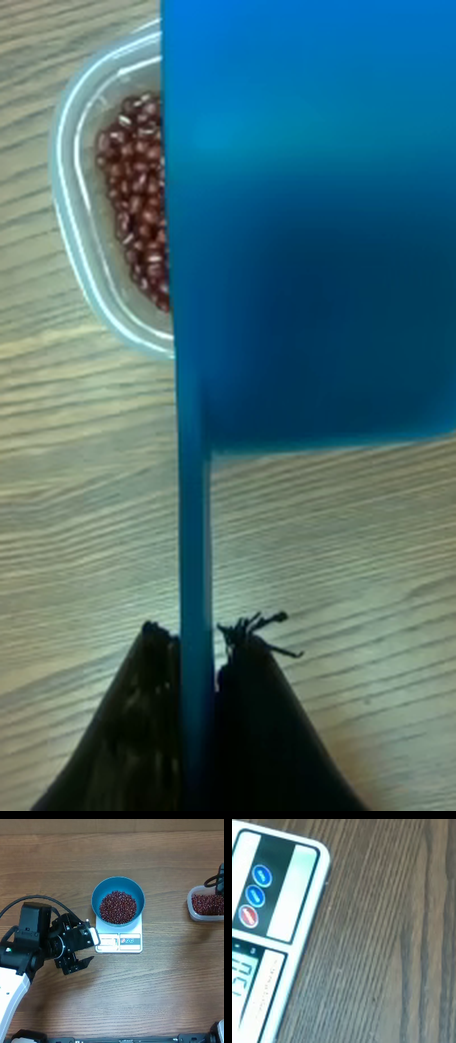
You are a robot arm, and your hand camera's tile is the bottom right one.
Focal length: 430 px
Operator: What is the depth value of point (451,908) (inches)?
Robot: 11.7
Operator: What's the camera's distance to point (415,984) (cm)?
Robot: 27.8
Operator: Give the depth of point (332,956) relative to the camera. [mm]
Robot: 282
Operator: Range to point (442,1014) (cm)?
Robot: 27.2
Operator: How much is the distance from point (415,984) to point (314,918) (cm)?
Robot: 7.5
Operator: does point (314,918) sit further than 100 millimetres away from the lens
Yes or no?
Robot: Yes.
